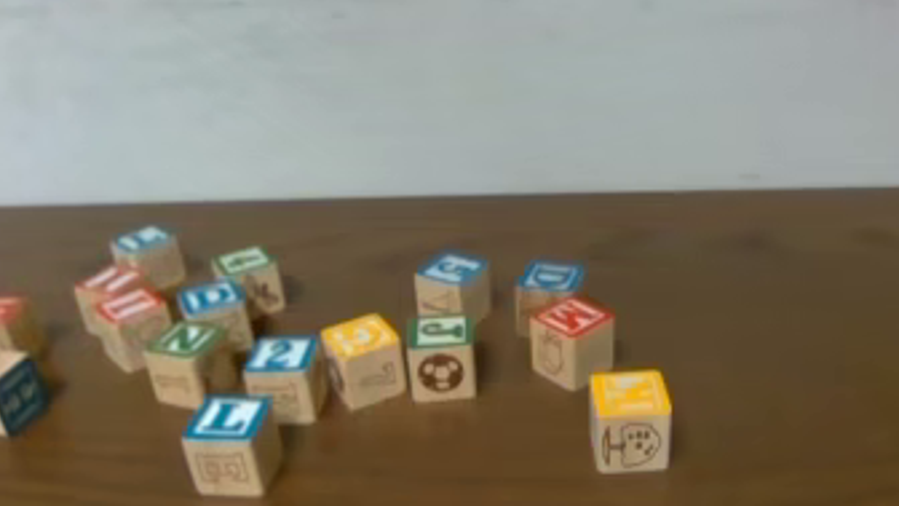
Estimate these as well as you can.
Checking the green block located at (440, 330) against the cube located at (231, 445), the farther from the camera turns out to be the green block.
